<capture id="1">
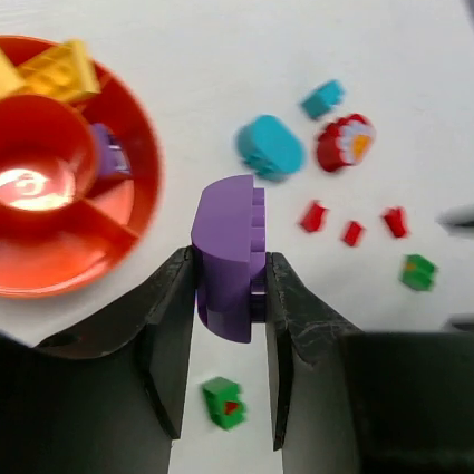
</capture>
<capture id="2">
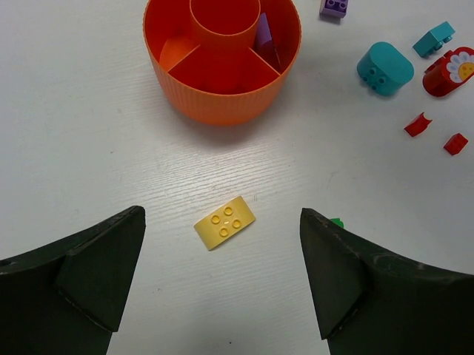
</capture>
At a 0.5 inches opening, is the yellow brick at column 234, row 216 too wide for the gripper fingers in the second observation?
Yes
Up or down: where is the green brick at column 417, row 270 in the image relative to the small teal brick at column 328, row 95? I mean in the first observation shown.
down
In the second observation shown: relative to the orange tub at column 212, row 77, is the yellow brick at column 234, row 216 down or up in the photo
down
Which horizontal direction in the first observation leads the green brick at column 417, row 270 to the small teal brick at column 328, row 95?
left
